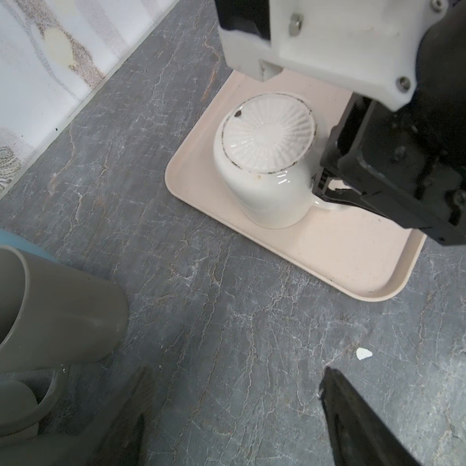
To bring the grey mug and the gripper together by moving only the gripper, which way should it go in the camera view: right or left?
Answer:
left
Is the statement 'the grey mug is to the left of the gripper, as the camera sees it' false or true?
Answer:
true
